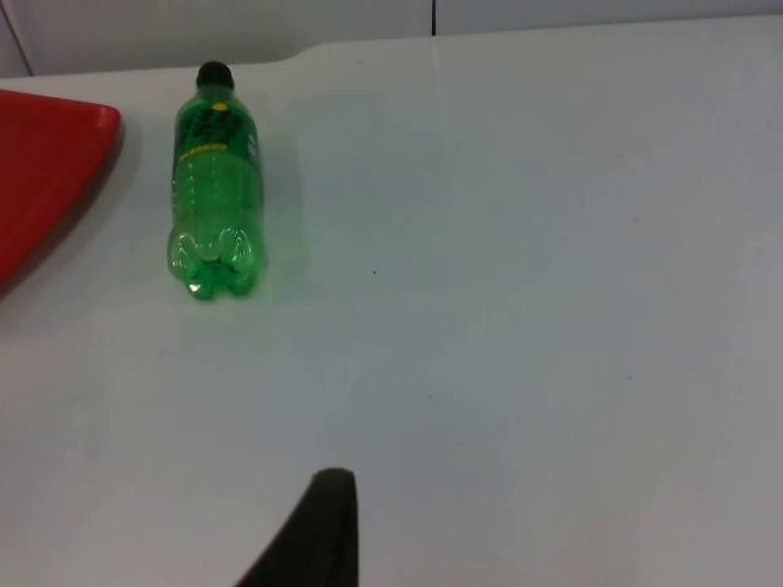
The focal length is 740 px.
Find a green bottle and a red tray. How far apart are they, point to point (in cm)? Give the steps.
Green bottle: pixel (215, 241), depth: about 49.0 cm
Red tray: pixel (55, 143), depth: about 63.1 cm
Offset in the image plane: about 19.1 cm
Depth offset = 63.1 - 49.0 = 14.1 cm
Straight-line distance = sqrt(offset in the image plane^2 + depth offset^2) = sqrt(19.1^2 + 14.1^2) = 23.7 cm
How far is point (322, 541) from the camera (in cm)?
8.9
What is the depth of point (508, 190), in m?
0.580
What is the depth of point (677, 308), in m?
0.496
